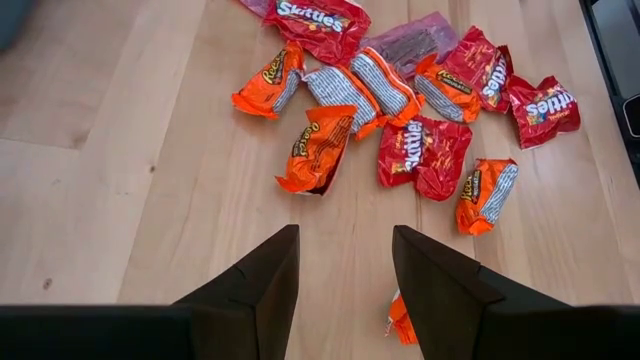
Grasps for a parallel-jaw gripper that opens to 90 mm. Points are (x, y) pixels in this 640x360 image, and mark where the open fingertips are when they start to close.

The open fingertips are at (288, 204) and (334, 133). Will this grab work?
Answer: No

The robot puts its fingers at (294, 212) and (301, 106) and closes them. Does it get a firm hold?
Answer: Yes

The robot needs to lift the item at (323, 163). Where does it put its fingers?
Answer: [[280, 140], [352, 172]]

